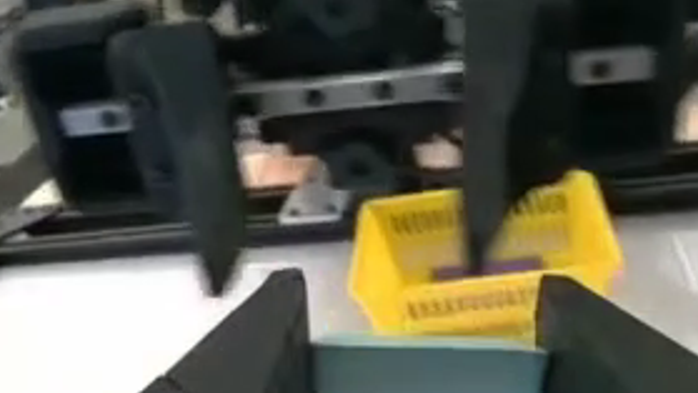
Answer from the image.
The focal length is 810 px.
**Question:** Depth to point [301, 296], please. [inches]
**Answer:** 3.9 inches

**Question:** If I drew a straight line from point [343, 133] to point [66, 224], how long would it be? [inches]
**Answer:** 22.1 inches

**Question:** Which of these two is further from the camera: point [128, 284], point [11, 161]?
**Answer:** point [11, 161]

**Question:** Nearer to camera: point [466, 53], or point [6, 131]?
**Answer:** point [466, 53]

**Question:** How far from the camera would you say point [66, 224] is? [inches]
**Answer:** 29.2 inches

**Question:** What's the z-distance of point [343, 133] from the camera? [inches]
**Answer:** 9.6 inches

